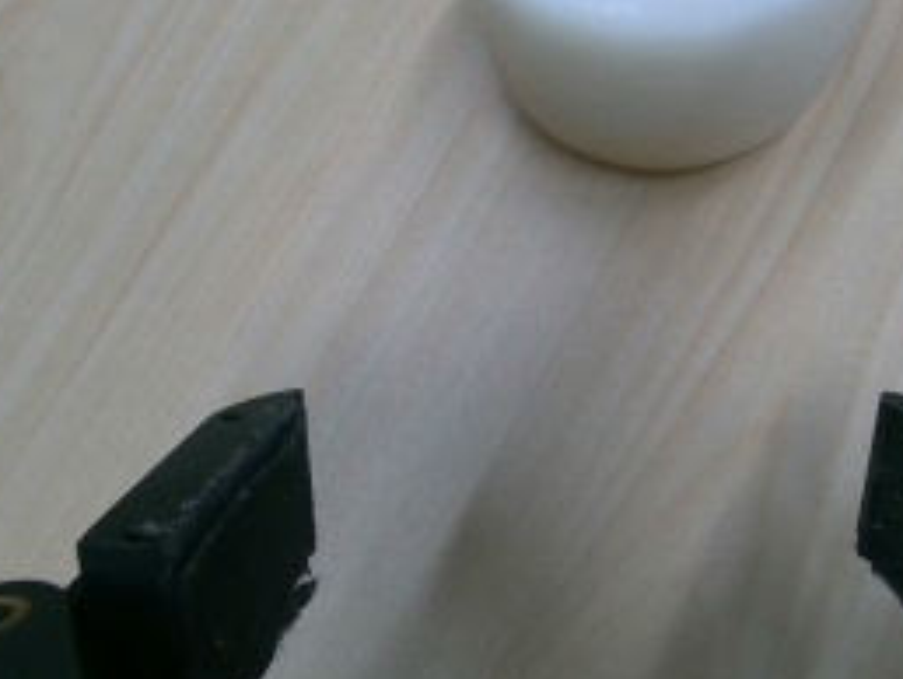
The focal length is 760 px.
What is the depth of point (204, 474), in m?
0.075
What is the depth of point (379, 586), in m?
0.131
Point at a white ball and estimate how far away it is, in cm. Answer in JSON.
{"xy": [666, 64], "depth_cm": 10.8}
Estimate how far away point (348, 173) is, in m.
0.151
